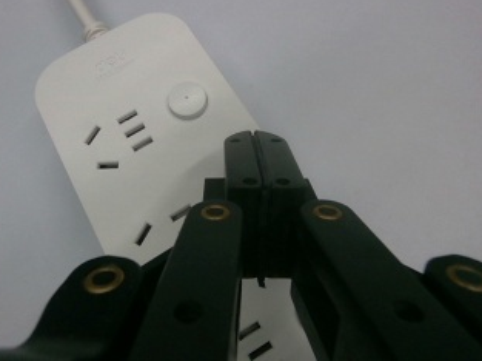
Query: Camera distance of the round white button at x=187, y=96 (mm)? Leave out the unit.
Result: 126
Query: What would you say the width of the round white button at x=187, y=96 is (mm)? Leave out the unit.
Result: 15
